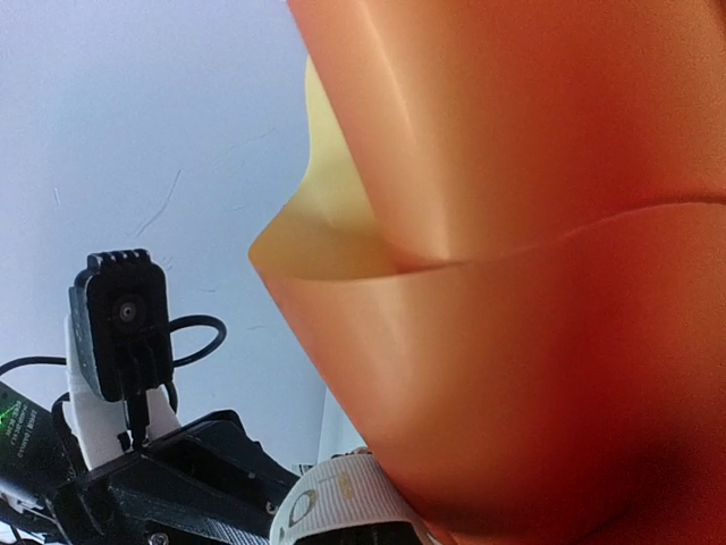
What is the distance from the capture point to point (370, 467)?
0.257ft

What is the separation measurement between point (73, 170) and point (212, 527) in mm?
579

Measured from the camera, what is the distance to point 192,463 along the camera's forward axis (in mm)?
131

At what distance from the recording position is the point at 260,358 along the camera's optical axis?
0.545 m

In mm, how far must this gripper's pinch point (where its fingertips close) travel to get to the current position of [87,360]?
105

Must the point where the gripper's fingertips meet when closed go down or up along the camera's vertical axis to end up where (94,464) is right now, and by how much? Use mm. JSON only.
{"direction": "down", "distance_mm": 29}

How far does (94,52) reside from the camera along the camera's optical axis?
46.6 centimetres

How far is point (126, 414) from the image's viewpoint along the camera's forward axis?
0.459 ft

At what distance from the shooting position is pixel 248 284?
540mm

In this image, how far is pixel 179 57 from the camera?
0.503 metres

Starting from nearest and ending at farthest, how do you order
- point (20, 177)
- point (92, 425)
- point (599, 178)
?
point (599, 178) → point (92, 425) → point (20, 177)

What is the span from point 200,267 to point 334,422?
282mm

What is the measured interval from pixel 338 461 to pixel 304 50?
618 millimetres

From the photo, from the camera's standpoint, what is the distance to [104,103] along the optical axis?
47.7cm

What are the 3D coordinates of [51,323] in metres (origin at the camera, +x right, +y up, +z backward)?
(-0.462, -0.076, -0.469)

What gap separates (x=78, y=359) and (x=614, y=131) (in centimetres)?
17.6

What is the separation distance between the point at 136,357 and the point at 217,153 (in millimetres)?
459

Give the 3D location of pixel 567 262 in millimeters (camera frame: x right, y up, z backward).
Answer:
(32, 2, -52)

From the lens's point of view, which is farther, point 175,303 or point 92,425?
point 175,303

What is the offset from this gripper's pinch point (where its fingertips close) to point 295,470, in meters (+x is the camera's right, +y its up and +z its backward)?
(-0.096, -0.260, -0.466)

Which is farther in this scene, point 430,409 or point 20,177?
point 20,177

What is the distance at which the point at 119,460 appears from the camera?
0.393 ft

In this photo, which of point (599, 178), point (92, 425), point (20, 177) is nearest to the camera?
point (599, 178)

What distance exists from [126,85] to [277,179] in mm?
292

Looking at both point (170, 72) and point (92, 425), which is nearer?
point (92, 425)

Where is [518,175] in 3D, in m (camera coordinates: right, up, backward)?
(0.024, 0.014, -0.052)

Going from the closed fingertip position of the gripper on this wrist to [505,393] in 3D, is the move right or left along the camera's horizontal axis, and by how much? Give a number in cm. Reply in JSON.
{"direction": "right", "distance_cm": 2.2}
